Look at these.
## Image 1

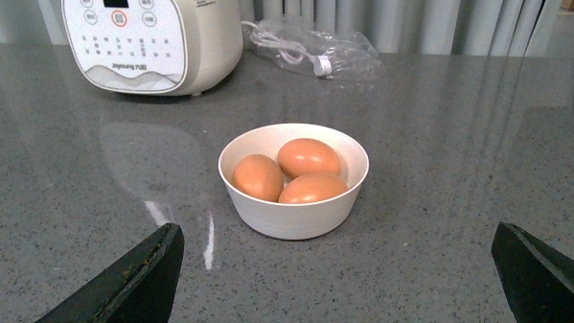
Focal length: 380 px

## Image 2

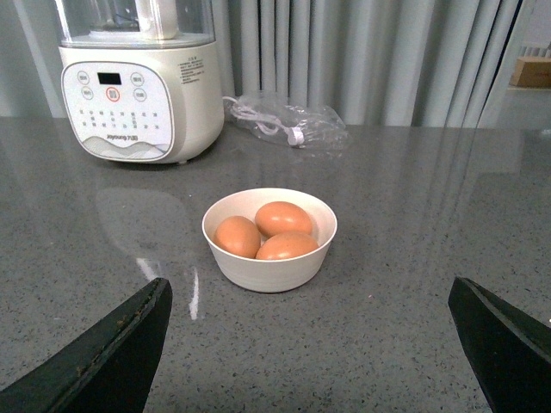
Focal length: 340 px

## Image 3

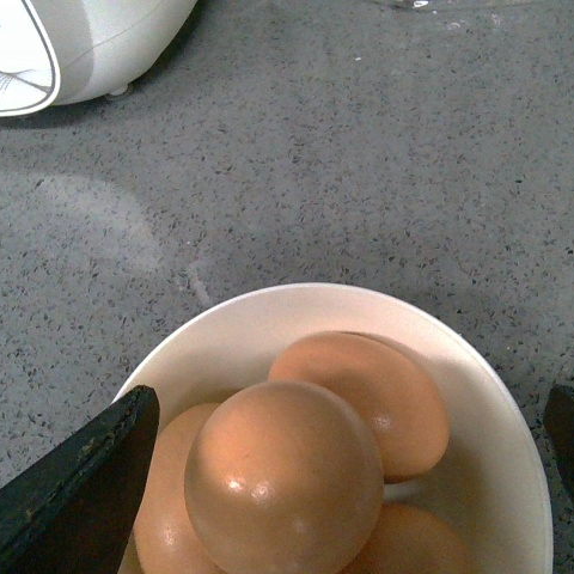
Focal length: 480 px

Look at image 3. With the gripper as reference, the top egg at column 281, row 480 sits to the left.
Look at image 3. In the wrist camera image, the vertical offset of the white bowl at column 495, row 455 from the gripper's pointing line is 0.026 m down.
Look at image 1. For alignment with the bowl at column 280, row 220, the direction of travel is left.
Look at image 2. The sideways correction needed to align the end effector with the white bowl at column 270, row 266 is 0.012 m left.
